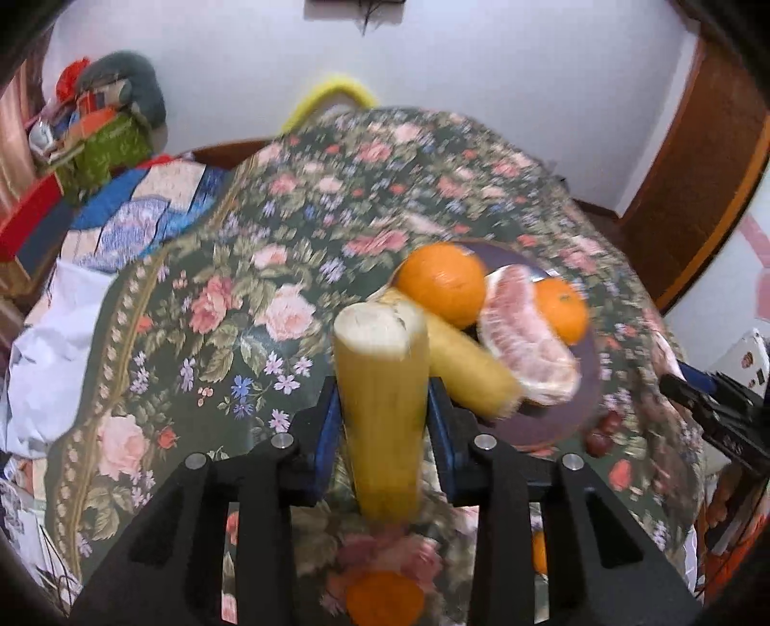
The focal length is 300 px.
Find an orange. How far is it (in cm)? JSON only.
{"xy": [442, 277], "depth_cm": 18.5}
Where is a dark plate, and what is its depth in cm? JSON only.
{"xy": [535, 426], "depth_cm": 17.4}
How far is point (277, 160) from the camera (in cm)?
46.4
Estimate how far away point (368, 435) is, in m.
0.10
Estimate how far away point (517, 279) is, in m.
0.21
